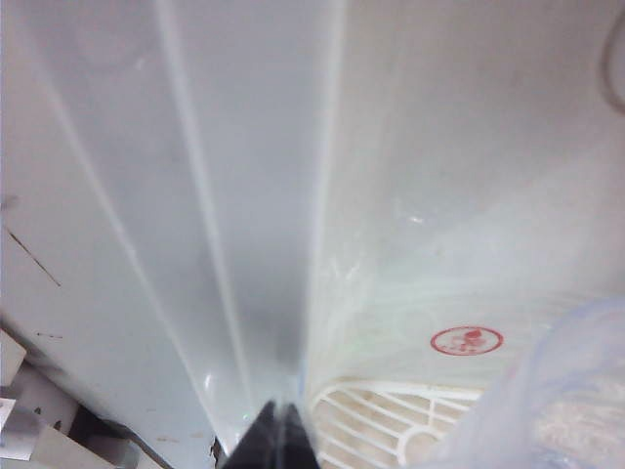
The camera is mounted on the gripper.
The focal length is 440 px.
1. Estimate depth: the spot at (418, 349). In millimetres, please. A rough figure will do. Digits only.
177
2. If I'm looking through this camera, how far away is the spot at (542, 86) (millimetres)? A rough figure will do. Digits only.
84
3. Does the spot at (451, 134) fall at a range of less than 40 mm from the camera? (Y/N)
N.
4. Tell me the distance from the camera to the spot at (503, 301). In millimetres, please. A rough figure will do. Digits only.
146
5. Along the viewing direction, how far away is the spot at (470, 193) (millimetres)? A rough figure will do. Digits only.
109
